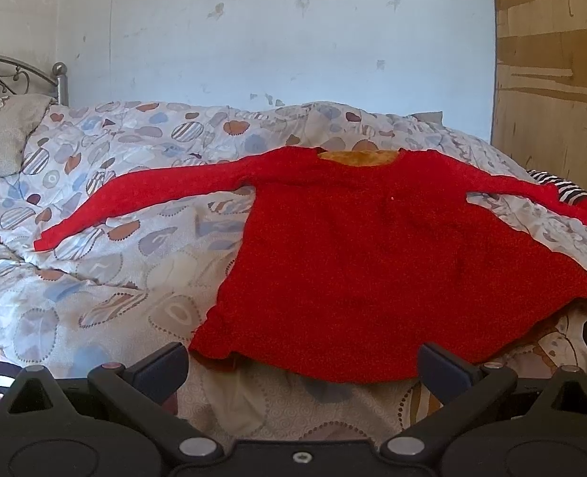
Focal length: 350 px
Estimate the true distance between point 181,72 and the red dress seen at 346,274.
around 158.1 cm
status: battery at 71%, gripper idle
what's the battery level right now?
it's at 71%
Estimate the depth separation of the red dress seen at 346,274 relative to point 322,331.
around 6.3 cm
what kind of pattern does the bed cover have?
it has rounded, pebble-like shapes in blue, brown and grey, some of them striped.
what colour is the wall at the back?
the back wall is a pale bluish white.
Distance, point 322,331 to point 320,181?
around 34.0 cm
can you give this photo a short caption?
a long-sleeved garment laid out flat on a bed, seen from between two gripper fingers.
